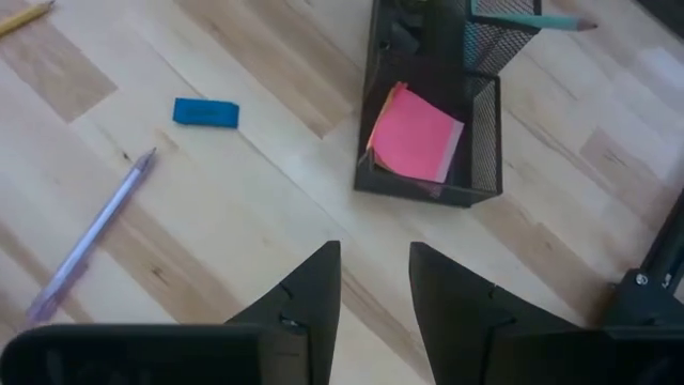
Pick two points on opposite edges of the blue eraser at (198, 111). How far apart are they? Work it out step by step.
Physical span ≈ 5.0 cm
Endpoints: (174, 110), (238, 115)
Span in the image = √((238 − 174)² + (115 − 110)²) = 64 px
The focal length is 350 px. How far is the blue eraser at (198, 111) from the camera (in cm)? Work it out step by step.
Depth = focal length × physical span / span in the image = 350 × 5.0 / 64 = 27.3 cm
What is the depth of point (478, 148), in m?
0.299
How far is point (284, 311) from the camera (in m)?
0.063
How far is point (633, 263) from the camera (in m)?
0.322
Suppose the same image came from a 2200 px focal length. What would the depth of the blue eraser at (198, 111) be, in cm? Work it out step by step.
Depth = focal length × physical span / span in the image = 2200 × 5.0 / 64 = 171.9 cm
